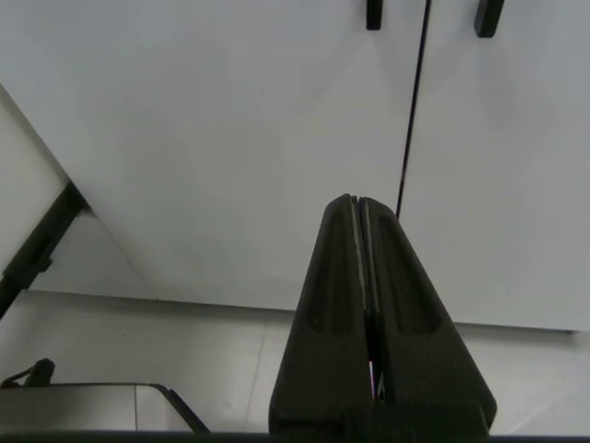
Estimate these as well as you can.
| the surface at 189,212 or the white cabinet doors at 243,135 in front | the white cabinet doors at 243,135 |
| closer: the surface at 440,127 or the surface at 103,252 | the surface at 440,127 |
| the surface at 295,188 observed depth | 47.1 cm |
